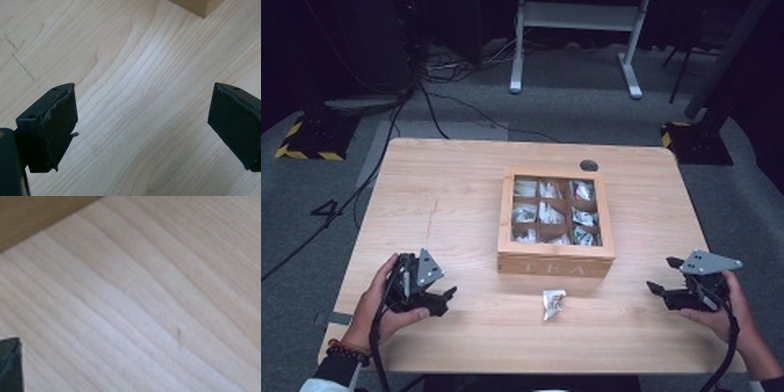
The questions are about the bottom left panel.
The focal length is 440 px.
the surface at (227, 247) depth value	0.208 meters.
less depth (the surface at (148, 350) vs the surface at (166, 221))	The surface at (148, 350).
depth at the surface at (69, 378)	0.158 meters.
